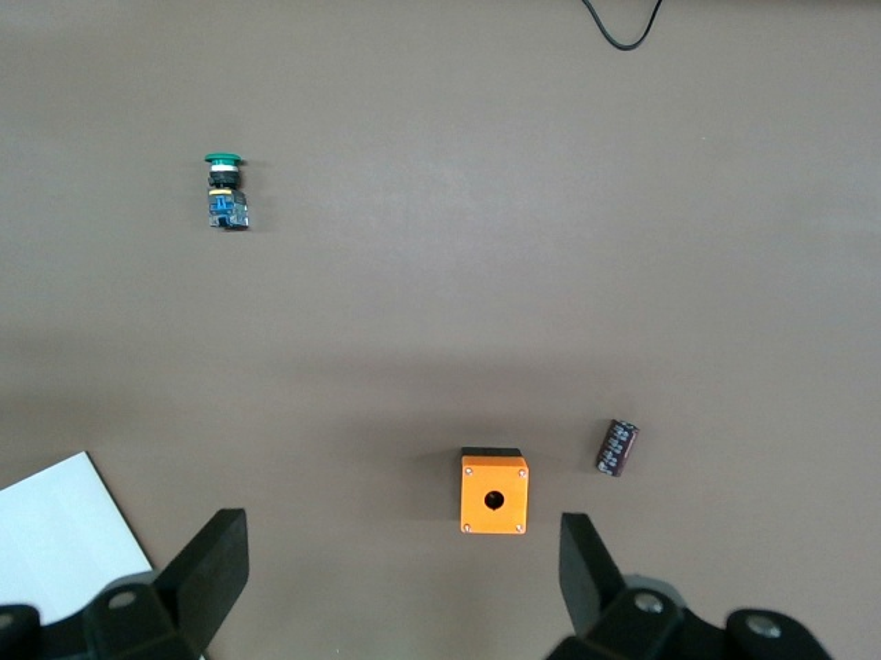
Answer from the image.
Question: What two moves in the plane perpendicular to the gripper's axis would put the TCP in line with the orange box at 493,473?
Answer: 6.9 centimeters to the right, 14.5 centimeters down

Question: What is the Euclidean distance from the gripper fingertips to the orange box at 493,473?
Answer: roughly 43.9 centimeters

